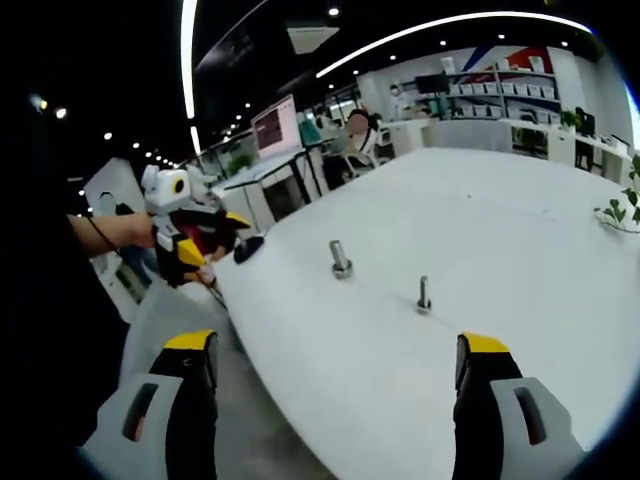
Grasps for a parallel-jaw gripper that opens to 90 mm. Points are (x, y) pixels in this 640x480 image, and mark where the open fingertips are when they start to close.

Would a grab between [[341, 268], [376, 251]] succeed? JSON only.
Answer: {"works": false, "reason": "misses"}

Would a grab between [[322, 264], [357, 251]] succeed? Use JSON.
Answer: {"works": true}

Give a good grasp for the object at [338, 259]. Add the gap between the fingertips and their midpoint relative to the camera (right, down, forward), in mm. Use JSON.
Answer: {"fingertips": [[327, 259], [351, 255]], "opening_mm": 42, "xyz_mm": [20, 21, 350]}

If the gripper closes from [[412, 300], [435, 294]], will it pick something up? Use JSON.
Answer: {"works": true}

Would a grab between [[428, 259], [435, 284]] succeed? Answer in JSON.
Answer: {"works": false, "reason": "misses"}

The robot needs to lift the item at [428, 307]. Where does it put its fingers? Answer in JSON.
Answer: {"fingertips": [[409, 289], [440, 302]]}

